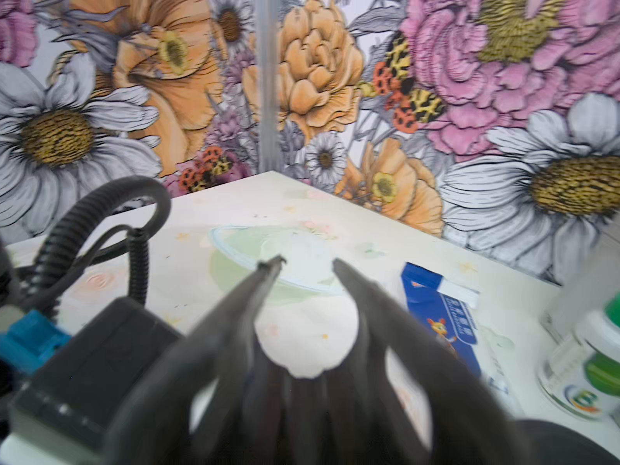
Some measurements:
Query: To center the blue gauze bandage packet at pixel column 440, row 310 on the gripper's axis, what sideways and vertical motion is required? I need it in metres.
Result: Right by 0.149m / down by 0.094m.
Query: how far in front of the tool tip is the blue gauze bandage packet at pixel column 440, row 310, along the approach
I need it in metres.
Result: 0.155m.
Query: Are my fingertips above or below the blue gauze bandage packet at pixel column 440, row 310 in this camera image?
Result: Below.
